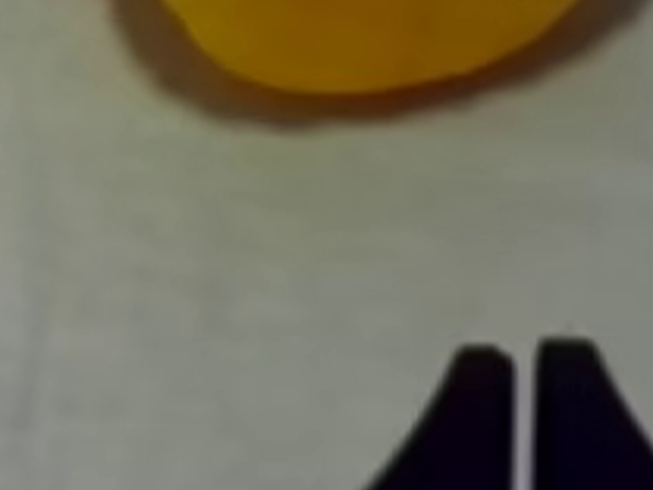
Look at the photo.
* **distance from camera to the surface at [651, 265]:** 31.9 cm
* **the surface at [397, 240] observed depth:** 31.9 cm
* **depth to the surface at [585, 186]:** 33.3 cm
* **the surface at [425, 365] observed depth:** 29.8 cm
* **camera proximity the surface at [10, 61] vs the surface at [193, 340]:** the surface at [193, 340]
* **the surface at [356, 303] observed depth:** 30.8 cm
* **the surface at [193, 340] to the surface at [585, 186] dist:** 11.7 cm
